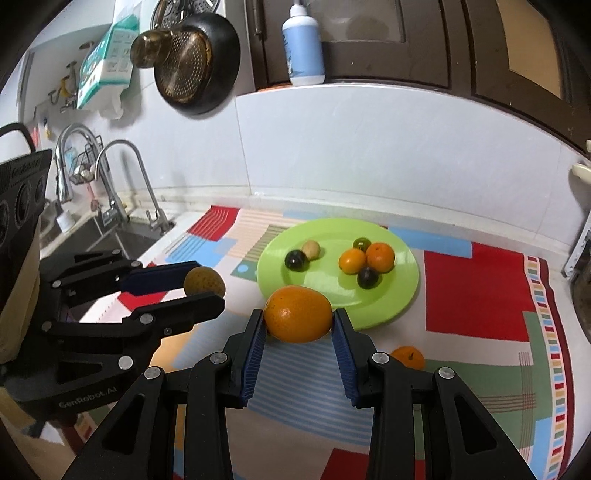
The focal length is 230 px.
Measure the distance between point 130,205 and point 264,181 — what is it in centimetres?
58.8

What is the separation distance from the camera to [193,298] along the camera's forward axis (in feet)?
0.365

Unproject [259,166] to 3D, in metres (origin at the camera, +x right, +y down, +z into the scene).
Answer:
(-0.074, -0.165, 0.404)

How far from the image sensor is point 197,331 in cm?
25.1

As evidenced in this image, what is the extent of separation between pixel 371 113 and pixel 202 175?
382 mm

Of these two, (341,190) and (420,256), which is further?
(341,190)

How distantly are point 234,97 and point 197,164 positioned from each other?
187 mm

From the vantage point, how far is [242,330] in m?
0.251

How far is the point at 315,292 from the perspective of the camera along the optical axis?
0.363 feet

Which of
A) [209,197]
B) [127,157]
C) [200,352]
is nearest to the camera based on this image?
[200,352]

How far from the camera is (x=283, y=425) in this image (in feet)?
0.536

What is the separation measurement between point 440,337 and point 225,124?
483 millimetres

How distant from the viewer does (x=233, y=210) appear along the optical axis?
45.6 centimetres

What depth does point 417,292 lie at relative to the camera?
0.268 metres

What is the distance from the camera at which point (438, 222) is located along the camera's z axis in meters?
0.322

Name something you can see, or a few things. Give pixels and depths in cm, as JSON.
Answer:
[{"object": "large orange", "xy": [298, 314], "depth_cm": 10.2}]

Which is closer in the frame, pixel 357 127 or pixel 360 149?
pixel 357 127

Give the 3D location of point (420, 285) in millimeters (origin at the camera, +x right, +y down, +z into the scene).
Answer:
(165, 43, 276)
